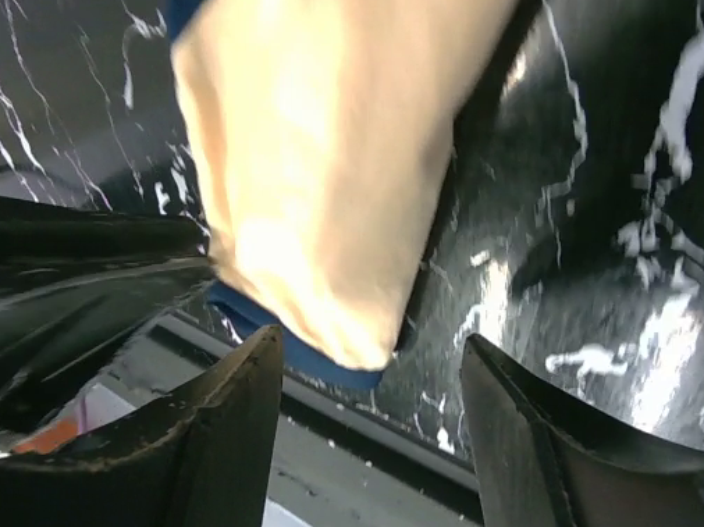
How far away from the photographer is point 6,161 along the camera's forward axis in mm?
313

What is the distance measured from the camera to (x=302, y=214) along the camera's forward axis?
144 mm

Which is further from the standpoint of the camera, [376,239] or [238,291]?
[238,291]

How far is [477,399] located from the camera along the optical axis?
123mm

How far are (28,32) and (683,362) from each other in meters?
0.254

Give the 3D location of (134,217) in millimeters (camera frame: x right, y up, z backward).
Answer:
(-72, 15, -184)

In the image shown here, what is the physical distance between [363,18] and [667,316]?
0.094 m

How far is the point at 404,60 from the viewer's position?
0.107m

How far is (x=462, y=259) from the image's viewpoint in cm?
15.1

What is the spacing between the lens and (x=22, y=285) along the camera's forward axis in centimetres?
14.6

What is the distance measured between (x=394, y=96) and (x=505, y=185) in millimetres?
36

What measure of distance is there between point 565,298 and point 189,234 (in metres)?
0.128

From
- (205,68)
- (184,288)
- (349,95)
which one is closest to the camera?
(349,95)

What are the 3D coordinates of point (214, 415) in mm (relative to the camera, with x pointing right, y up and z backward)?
(-22, -25, -89)

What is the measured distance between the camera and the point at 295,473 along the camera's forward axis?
0.318 metres

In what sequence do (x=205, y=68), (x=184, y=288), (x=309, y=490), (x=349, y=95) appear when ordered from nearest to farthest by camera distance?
(x=349, y=95) → (x=205, y=68) → (x=184, y=288) → (x=309, y=490)

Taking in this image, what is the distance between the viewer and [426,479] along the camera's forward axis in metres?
0.244

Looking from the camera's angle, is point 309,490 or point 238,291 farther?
point 309,490

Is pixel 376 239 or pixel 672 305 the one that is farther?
pixel 376 239

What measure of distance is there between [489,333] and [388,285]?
0.035 m

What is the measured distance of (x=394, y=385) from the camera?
0.208 m

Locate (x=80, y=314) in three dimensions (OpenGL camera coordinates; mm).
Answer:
(-79, -15, -161)

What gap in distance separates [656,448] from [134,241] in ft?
0.544
